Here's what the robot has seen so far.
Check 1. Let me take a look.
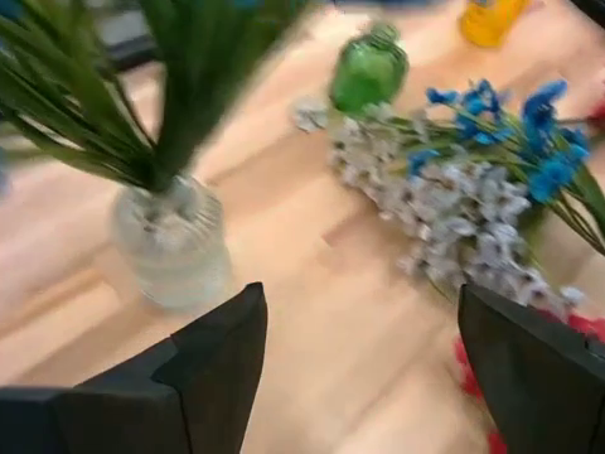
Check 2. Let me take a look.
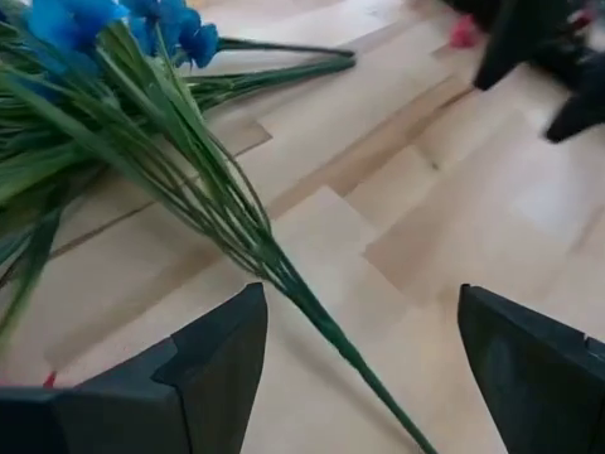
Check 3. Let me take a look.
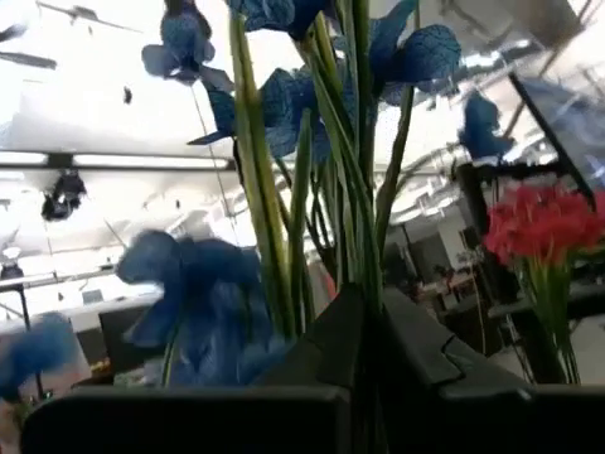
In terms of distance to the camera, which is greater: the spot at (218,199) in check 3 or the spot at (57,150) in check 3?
The spot at (218,199) in check 3
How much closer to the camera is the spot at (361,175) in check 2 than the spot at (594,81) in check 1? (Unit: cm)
24.8 centimeters
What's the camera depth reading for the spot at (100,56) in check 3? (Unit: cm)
266.9 centimeters
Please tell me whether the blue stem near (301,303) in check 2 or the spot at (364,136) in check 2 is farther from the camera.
The spot at (364,136) in check 2
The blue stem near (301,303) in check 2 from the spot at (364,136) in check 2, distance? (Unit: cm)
14.0 centimeters
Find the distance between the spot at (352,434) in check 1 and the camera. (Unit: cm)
27.7 centimeters
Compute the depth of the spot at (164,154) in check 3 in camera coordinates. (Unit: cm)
364.5 centimeters
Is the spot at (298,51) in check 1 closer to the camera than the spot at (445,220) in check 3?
Yes
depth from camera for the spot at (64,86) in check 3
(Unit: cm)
275.1 centimeters
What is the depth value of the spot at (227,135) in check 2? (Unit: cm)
23.9 centimeters
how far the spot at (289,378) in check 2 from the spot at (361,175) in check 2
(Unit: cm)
12.7 centimeters
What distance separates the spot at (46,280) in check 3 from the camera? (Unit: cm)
386.1 centimeters
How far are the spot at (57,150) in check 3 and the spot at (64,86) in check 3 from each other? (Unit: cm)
63.9 centimeters
